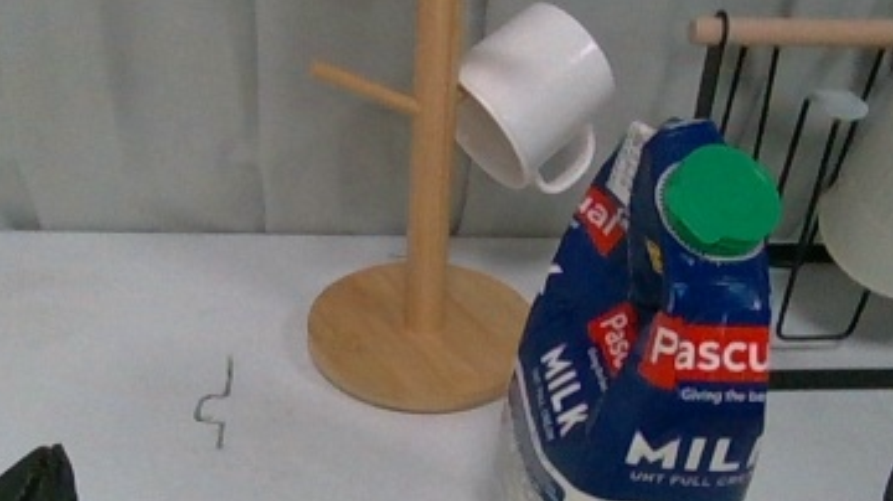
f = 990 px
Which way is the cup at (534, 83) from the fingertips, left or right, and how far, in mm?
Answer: 69 mm right
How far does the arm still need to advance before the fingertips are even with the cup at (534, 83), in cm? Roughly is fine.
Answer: 38 cm
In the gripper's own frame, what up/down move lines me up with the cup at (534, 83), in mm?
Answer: 100 mm down
